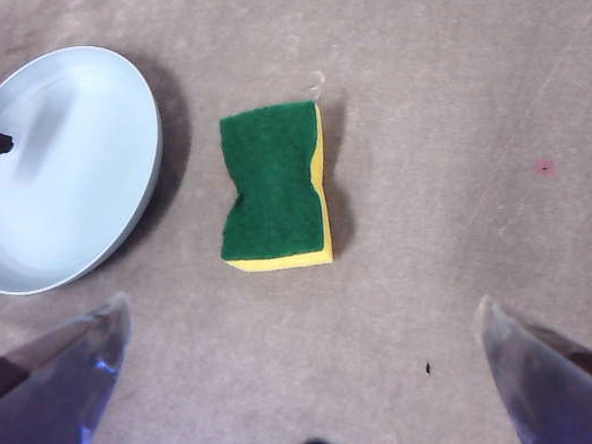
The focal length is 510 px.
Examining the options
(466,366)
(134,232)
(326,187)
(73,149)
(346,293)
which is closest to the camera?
(466,366)

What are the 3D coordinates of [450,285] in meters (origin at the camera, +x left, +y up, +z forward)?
(-0.090, -0.037, 0.293)

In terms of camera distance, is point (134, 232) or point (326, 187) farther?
point (134, 232)

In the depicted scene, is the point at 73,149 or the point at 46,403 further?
the point at 73,149

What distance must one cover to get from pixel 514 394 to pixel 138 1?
1.474ft

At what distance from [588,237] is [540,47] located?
0.399 ft

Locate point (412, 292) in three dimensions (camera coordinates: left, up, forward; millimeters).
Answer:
(-69, -42, 300)

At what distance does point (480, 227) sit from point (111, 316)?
24.3cm

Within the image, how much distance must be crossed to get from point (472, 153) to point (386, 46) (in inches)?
3.91

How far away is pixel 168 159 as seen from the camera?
38.7cm

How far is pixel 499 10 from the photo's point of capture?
0.326 metres

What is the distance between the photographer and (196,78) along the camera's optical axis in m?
0.398

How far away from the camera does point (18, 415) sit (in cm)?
7.2

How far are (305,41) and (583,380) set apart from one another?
33.9 cm

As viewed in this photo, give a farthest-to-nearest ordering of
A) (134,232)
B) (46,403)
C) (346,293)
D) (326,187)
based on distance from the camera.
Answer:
1. (134,232)
2. (326,187)
3. (346,293)
4. (46,403)

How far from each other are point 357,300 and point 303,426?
3.16 inches

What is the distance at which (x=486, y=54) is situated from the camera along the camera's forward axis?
321mm

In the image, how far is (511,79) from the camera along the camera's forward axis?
31.2 centimetres

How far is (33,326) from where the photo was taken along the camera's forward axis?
1.276 ft

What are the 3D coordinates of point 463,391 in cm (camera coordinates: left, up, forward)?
(-9.1, -9.2, 27.7)

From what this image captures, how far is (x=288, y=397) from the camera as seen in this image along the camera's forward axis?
30.7 cm

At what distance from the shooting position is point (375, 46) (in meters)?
0.351

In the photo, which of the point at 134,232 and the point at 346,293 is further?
the point at 134,232
